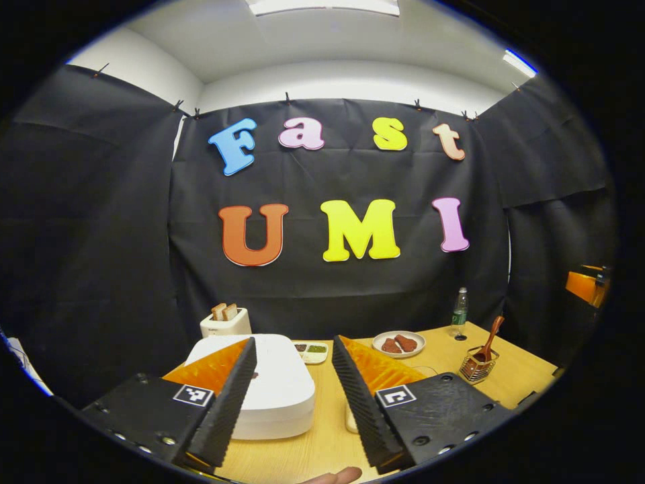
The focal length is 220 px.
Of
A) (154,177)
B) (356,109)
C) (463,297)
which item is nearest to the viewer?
(463,297)

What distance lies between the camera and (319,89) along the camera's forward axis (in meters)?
0.979

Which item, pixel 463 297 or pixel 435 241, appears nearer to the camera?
pixel 463 297

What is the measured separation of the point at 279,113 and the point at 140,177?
76.5 centimetres

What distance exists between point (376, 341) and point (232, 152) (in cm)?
111.0

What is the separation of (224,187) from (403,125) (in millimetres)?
963

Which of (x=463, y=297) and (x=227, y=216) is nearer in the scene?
(x=463, y=297)

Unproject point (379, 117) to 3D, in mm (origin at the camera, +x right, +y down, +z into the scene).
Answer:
(313, -728, 907)

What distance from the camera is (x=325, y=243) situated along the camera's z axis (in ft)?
2.865

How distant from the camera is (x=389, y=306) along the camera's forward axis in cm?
84.8

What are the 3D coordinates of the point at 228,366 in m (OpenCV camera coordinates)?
(-0.053, 0.081, 0.095)

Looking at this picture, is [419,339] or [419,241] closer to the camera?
[419,339]

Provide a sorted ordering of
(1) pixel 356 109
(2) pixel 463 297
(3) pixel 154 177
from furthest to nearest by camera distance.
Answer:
(1) pixel 356 109, (3) pixel 154 177, (2) pixel 463 297

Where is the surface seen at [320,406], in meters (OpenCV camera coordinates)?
(0.009, 0.425, 0.353)

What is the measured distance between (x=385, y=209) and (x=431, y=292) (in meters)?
0.465

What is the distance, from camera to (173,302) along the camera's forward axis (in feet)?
2.484

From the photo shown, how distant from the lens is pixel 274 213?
87.6 centimetres

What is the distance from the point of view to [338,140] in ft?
2.955

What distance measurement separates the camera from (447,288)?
0.847 meters

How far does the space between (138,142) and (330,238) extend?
40.55 inches

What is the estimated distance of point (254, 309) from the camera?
0.819 m

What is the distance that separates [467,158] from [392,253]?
71.0 cm

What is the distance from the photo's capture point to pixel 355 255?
87.3cm
